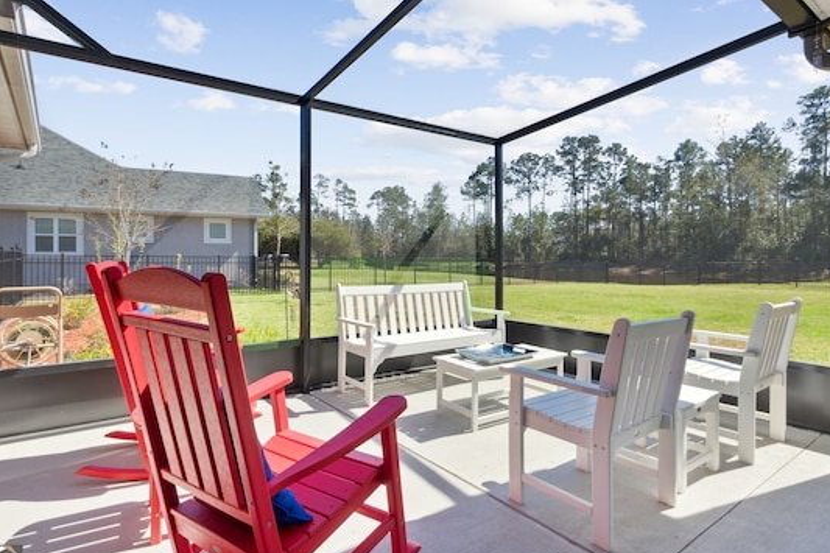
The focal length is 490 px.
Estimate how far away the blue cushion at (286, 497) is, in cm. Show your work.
Opposite edges: (260, 452), (310, 522)
Physical span ≈ 24.1 cm
Span in pixels = sqrt((310 - 260)^2 + (522 - 452)^2) = 86 px
Depth = focal length * physical span / span in pixels = 490 * 24.1 / 86 = 137.3 cm
